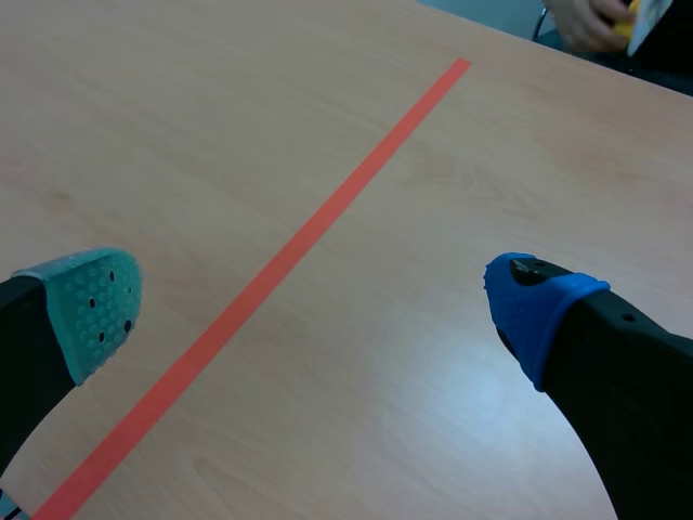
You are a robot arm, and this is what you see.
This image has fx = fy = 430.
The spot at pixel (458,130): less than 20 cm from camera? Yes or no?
No
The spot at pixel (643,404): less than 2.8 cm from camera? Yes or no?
No
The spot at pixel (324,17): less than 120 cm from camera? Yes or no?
Yes
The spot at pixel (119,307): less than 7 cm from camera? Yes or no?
No
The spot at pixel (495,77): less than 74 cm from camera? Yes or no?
Yes
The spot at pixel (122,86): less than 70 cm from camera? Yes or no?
Yes
